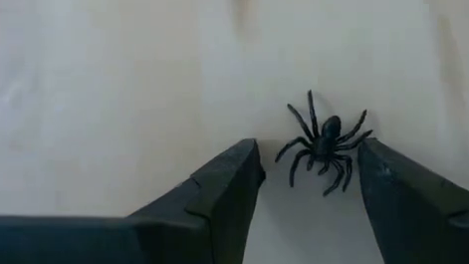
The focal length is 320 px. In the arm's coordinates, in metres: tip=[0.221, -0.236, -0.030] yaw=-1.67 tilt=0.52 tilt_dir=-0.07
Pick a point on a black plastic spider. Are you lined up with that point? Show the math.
Black plastic spider: at (325, 144)
Spot straight below the gripper: (309, 154)
Error right in the image ≈ 0.004 m
Error up in the image ≈ 0.002 m
Image right, in the arm's axes = (cos(yaw), sin(yaw)) = (cos(-1.67), sin(-1.67)) = (-0.099, -0.995)
Image up, in the arm's axes = (-sin(yaw), cos(yaw)) = (0.995, -0.099)
Move = error right · image right + error up · image up = 0.004 · (-0.099, -0.995) + 0.002 · (0.995, -0.099) = (0.002, -0.004) m
New position = tip + move = (0.221, -0.236) + (0.002, -0.004) = (0.223, -0.240) m
Distance to move = √(0.002² + (-0.004)²) = 0.004 m
Lined up (within 0.02 m)? 0.004 < 0.02, so yes
